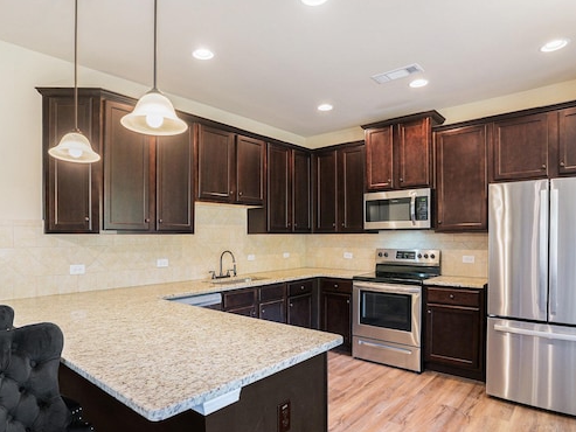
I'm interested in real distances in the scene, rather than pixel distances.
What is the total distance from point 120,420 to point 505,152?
12.4 ft

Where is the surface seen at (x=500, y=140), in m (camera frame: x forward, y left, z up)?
(3.68, -2.04, 0.72)

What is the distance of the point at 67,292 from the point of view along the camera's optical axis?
116 inches

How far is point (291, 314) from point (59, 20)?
3.37 m

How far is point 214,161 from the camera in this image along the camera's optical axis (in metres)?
3.75

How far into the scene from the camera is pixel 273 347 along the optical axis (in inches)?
61.3

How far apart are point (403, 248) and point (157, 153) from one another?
9.95 ft

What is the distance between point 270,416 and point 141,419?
1.74 ft

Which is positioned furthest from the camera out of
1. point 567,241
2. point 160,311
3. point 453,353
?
point 453,353

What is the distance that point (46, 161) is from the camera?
2.78 m

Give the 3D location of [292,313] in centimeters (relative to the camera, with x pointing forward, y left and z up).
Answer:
(423, -5, -112)

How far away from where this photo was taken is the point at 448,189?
13.0 feet

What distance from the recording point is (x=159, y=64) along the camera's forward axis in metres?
3.11

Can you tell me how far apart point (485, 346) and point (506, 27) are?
2665mm

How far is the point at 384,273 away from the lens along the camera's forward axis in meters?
4.35

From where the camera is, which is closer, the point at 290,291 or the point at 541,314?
the point at 541,314

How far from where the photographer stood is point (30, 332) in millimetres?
1291

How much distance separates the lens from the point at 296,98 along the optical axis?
13.0ft

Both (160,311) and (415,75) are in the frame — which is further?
(415,75)

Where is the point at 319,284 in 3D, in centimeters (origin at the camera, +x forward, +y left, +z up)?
(461, -39, -85)

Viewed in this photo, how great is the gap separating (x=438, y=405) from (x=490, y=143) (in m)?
2.49

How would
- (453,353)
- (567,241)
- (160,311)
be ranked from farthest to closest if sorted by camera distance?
(453,353) > (567,241) > (160,311)

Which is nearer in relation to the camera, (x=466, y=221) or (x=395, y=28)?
(x=395, y=28)
